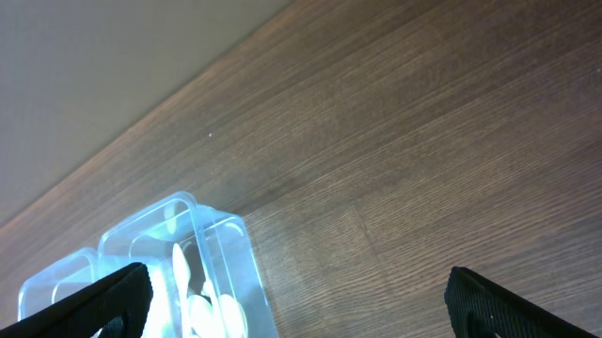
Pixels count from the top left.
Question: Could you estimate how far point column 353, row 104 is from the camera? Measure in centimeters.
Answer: 34.7 centimeters

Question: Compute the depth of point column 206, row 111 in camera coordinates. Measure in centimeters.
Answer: 43.3 centimeters

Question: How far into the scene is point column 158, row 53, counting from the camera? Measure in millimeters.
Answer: 402 millimeters

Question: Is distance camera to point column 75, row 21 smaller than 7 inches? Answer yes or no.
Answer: no

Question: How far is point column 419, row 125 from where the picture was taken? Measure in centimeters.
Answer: 31.3 centimeters

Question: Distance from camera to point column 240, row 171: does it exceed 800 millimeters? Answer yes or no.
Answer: no

